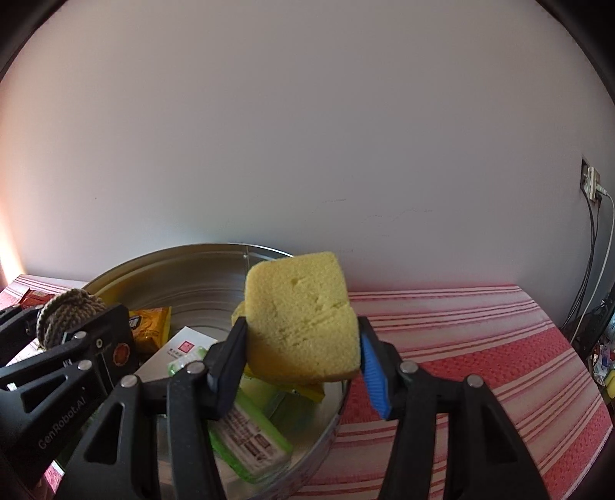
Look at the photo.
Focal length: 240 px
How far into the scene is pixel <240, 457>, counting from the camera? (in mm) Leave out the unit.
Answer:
68
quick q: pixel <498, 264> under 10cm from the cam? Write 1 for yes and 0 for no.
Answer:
0
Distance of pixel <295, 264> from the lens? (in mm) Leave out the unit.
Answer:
130
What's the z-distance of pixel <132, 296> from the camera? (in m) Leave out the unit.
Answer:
0.201
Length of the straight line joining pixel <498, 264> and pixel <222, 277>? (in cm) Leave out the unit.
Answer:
37.9
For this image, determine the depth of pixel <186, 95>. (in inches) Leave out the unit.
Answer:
7.0
